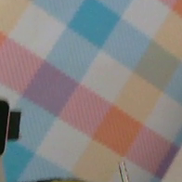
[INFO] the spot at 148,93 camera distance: 83.5 cm
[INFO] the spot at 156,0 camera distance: 83.7 cm
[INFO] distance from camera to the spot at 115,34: 81.8 cm
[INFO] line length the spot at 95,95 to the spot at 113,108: 5.0 cm
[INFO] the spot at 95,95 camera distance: 80.9 cm
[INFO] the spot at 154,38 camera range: 83.7 cm
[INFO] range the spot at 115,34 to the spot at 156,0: 12.9 cm
